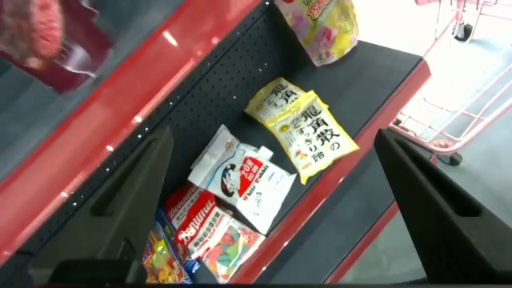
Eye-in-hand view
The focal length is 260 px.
20 cm: is the yellow packet near (315, 141) wider than that? True or false?
false
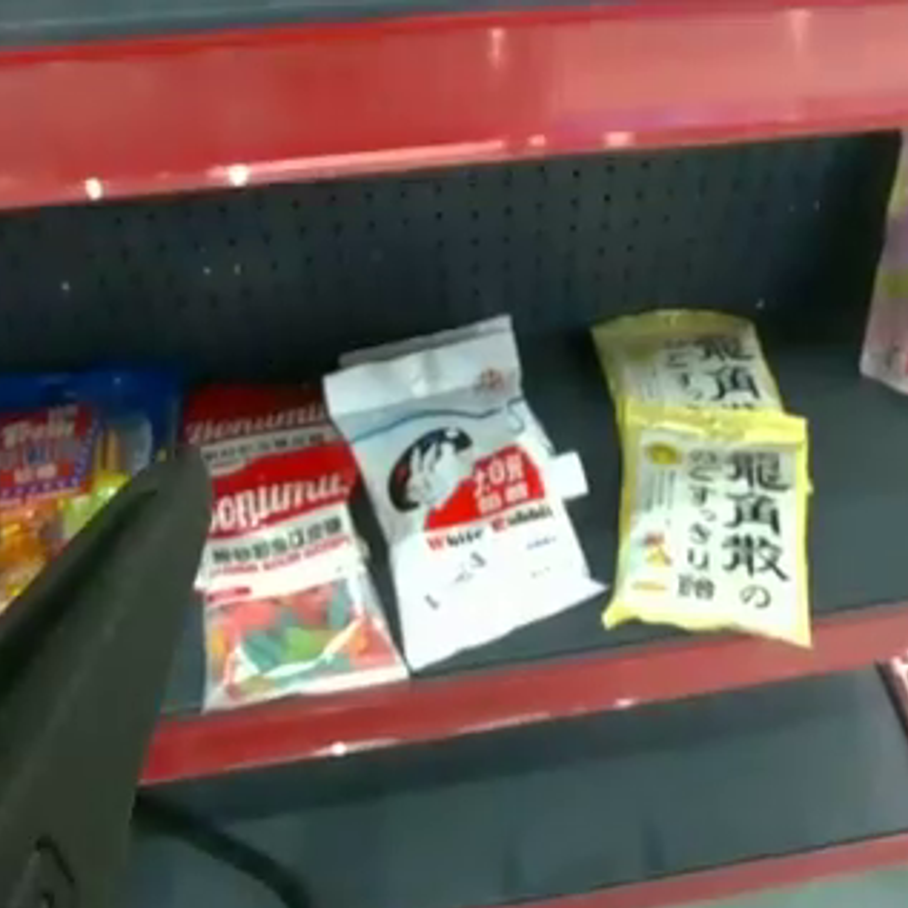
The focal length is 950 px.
6.3 cm: is the white packet near (431, 413) wider than that? True or false?
true
